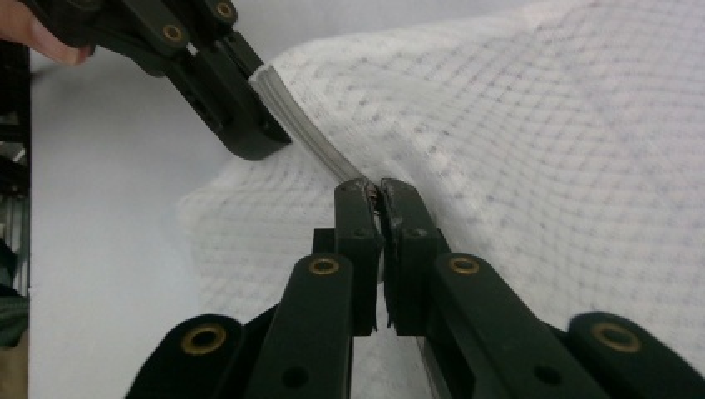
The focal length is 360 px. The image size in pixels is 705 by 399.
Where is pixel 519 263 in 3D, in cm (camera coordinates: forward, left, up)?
(10.1, -4.7, -1.8)

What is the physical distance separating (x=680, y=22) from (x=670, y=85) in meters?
0.032

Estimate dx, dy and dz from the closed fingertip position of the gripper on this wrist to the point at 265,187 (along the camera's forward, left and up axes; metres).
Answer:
(0.038, 0.045, 0.012)

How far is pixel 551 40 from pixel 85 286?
233 mm

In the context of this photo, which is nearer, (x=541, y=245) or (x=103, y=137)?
(x=541, y=245)

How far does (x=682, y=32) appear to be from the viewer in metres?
0.139

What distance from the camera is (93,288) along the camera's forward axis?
16.1 cm

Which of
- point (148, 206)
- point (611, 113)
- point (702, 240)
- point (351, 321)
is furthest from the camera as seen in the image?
point (148, 206)

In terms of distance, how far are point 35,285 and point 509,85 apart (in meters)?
0.234

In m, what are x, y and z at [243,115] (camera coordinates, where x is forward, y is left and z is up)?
(0.125, 0.038, 0.029)

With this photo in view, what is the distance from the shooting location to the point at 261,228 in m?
0.142

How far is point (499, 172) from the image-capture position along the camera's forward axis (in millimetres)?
134

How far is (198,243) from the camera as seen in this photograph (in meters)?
0.156

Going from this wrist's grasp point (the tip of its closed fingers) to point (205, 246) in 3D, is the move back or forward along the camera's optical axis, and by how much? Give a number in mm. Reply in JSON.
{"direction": "forward", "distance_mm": 43}

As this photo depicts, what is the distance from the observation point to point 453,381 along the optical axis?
6.4cm

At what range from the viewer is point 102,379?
142mm

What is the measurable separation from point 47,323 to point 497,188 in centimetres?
19.9

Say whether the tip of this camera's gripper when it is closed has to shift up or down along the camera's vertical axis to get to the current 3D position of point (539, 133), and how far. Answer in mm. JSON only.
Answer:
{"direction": "up", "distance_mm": 32}

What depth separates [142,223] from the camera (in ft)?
0.556

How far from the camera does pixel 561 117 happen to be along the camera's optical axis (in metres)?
0.139

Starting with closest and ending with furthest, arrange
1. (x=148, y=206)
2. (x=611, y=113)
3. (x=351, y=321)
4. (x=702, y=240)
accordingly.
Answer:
(x=351, y=321), (x=702, y=240), (x=611, y=113), (x=148, y=206)

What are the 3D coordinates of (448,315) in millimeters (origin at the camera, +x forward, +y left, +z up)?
(64, -17, -20)

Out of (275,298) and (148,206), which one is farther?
(148,206)

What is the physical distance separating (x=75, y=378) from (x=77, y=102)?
16.5 centimetres

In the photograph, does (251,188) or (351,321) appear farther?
(251,188)

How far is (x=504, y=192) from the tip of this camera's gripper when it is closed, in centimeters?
5.0

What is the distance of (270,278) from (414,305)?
7.6 cm
